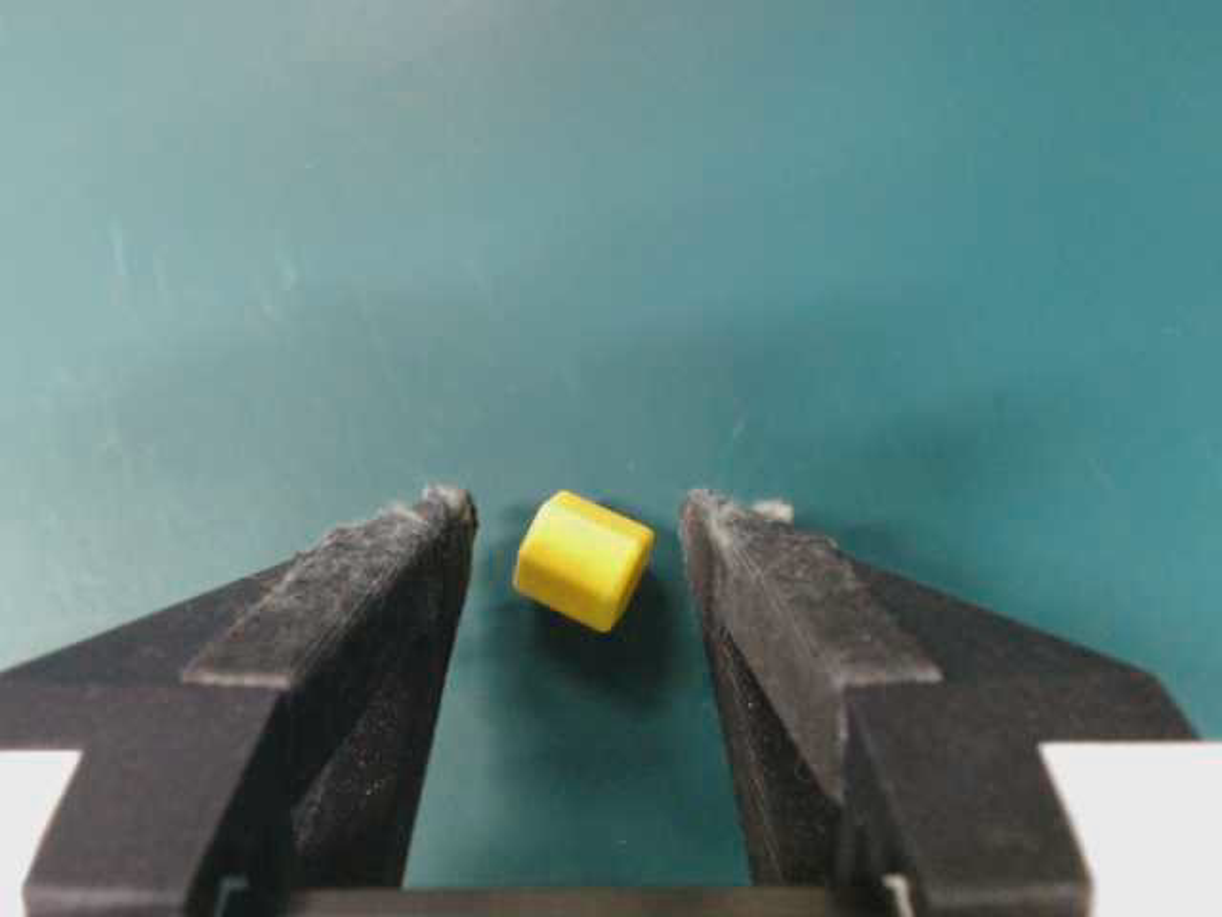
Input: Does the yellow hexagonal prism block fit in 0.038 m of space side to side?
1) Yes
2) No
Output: 1) Yes
